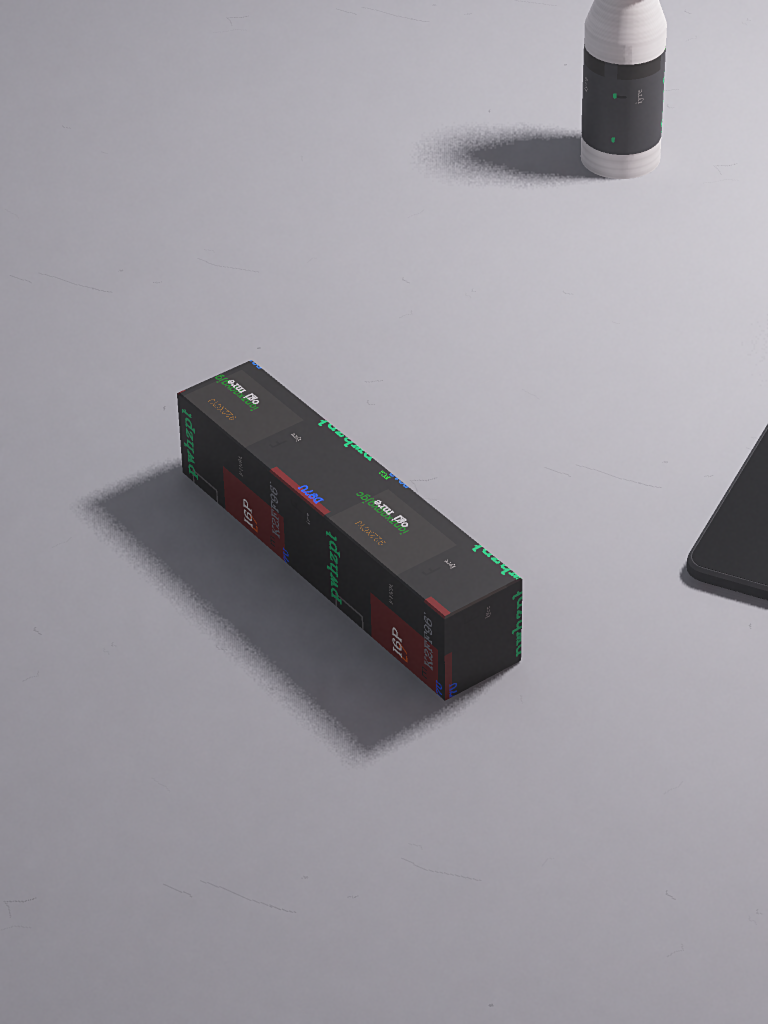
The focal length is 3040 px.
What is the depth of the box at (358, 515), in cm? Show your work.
Physical size ≈ 6.3 cm
Opposite edges: (304, 578), (394, 475)
Size in pixels = √((394 − 304)² + (578 − 475)²) = 137 px
Depth = focal length × physical size ÷ size in pixels = 3040 × 6.3 ÷ 137 = 139.8 cm
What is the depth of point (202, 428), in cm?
137.7
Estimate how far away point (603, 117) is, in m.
1.582
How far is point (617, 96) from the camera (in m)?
1.571
